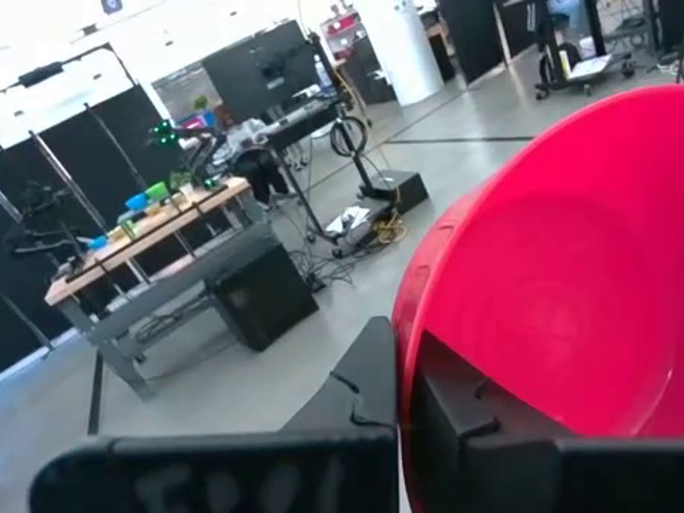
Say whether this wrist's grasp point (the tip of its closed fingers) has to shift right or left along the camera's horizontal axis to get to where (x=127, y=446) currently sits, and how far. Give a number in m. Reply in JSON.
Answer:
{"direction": "left", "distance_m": 0.031}

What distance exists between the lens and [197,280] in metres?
2.91

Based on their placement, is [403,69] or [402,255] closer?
[402,255]

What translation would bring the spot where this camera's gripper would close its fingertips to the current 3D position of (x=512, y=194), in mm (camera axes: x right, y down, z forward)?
(34, -38, 21)

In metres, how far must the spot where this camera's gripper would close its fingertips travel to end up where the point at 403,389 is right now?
0.03

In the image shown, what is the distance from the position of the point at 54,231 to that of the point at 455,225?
350.9cm

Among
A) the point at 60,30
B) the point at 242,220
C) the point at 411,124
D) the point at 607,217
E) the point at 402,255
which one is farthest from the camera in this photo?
the point at 411,124

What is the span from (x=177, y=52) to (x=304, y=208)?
82.19 inches

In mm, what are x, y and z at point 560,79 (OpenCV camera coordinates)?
(1929, -1563, 3978)

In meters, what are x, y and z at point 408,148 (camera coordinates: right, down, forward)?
(0.666, -1.072, 4.593)

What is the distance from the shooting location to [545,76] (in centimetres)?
411.5

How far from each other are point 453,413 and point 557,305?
0.316 ft

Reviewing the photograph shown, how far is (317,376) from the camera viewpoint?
225.4cm

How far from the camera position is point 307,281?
3048mm

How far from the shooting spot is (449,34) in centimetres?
500.9

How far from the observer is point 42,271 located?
13.287 feet

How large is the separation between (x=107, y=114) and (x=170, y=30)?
104.1 centimetres

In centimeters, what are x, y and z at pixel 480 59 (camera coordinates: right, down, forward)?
(157.7, -223.5, 516.2)

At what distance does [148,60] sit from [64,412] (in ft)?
9.77

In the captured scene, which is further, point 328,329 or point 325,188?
point 325,188

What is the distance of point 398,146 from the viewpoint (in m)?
4.83

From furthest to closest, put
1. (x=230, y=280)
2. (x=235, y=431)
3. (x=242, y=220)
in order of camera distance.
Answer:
(x=242, y=220) > (x=230, y=280) > (x=235, y=431)

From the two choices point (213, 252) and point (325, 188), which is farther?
point (325, 188)

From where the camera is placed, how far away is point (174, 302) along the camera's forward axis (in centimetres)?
312.9

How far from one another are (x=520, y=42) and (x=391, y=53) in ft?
4.76

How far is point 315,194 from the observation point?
4248 millimetres

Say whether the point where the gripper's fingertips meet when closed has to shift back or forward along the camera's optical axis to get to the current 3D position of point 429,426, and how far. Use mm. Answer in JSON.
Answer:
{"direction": "back", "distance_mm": 33}
